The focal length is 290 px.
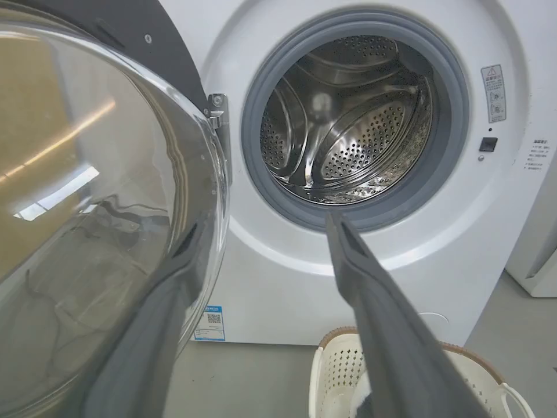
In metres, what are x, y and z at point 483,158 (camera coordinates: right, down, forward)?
(0.315, -0.078, 0.430)

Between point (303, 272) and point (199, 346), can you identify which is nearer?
point (303, 272)

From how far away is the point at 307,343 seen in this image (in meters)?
0.617

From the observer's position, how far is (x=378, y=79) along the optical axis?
2.298 feet

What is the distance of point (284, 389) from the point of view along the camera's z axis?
563 mm

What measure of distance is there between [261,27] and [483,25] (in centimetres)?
28.7

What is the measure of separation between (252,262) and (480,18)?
0.489 metres

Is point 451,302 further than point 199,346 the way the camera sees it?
No

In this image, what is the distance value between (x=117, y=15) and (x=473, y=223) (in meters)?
0.549

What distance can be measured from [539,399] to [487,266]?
320 mm

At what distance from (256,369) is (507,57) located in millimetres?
690

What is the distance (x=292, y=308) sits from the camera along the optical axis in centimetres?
56.7

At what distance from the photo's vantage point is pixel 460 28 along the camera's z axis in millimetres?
351

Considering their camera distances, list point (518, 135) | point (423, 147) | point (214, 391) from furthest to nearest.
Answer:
point (214, 391) → point (423, 147) → point (518, 135)

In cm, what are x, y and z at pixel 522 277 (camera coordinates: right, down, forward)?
(70.6, 19.8, 80.6)

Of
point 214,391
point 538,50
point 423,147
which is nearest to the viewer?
point 538,50

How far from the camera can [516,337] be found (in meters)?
0.677

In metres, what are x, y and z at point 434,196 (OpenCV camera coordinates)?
(0.256, -0.020, 0.467)

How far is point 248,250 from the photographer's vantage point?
1.653 feet

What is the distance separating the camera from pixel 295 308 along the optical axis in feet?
1.857

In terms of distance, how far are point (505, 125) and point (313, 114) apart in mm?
454

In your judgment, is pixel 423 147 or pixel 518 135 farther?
pixel 423 147

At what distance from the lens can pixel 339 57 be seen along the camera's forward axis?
667 mm
